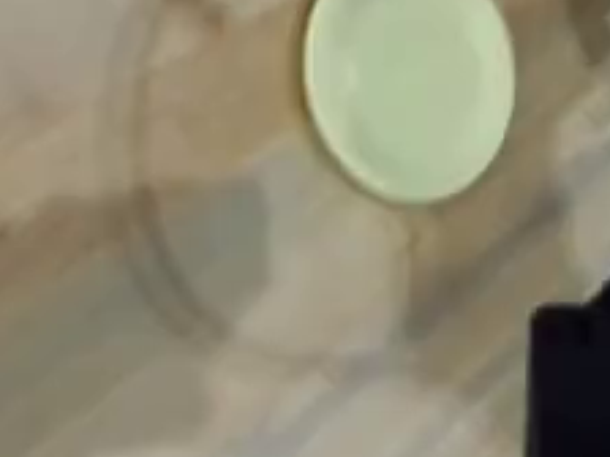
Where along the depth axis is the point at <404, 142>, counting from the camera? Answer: Approximately 17.5 in
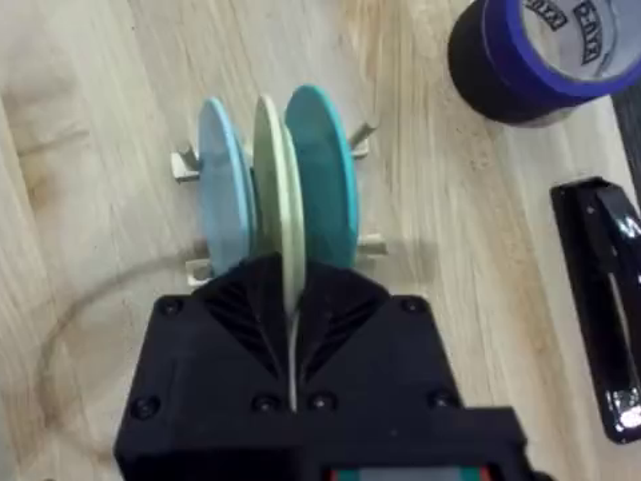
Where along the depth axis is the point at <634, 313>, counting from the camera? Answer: Approximately 12.7 in
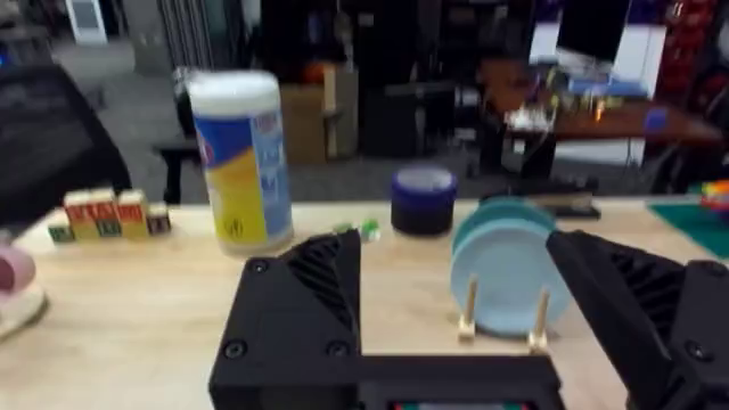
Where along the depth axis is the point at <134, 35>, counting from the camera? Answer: Approximately 208.7 in
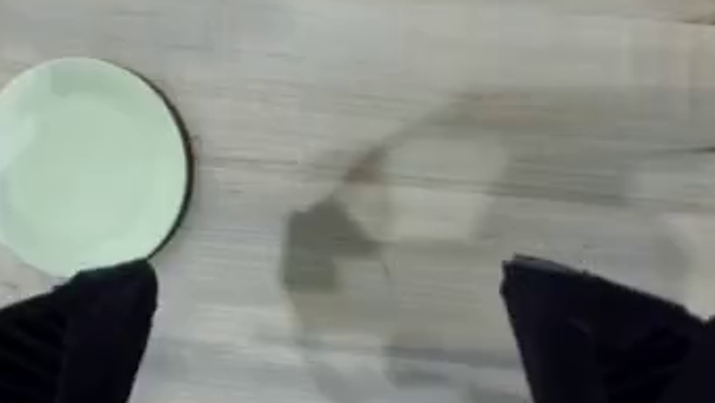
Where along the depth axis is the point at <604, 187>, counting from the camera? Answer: Approximately 15.2 in
